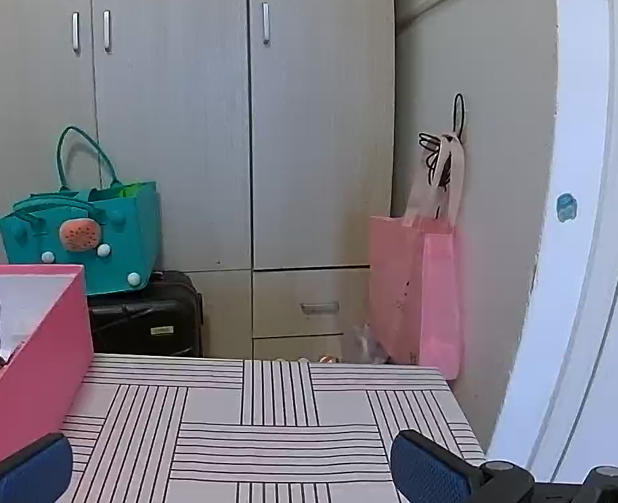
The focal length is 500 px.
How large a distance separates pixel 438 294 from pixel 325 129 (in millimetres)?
524

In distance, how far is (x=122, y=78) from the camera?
1039 mm

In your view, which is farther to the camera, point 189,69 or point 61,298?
point 189,69

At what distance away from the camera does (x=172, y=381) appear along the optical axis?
0.49 metres

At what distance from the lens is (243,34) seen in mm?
1069

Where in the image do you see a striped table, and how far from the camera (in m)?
(275, 450), 0.404 m

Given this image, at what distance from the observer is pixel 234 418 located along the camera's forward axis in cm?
44.3

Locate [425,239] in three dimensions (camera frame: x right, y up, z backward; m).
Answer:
(0.192, 0.022, -0.821)

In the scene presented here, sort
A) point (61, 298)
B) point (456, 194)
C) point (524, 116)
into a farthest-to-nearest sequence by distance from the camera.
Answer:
point (456, 194) → point (524, 116) → point (61, 298)

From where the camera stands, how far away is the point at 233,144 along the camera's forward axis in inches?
44.86

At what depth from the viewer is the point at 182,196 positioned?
1.15 metres

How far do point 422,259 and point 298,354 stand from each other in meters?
0.62

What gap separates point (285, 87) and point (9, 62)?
646 mm

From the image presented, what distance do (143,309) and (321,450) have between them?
67.3 centimetres

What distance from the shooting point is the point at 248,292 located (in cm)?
125.4

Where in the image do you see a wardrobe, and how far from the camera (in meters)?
[166, 55], 1.047 meters

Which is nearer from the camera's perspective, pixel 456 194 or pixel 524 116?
pixel 524 116

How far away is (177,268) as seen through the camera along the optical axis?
47.09 inches

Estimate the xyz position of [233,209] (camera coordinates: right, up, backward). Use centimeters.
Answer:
(-17.5, 9.9, -118.4)
